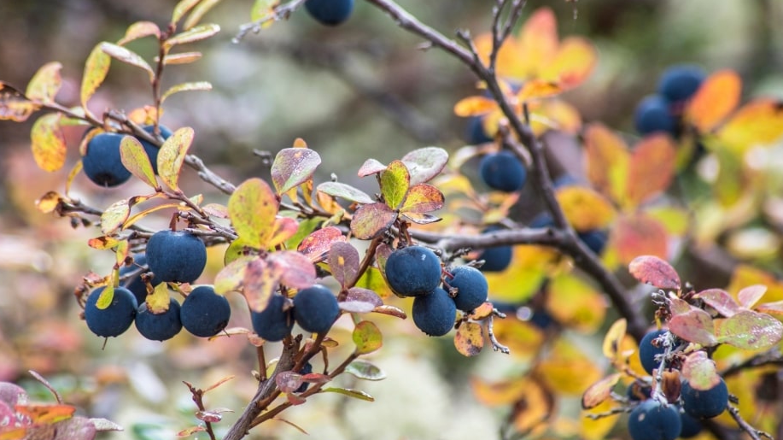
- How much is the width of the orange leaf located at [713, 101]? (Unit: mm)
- Approx. 8 millimetres
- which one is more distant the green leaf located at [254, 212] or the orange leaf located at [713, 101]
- The orange leaf
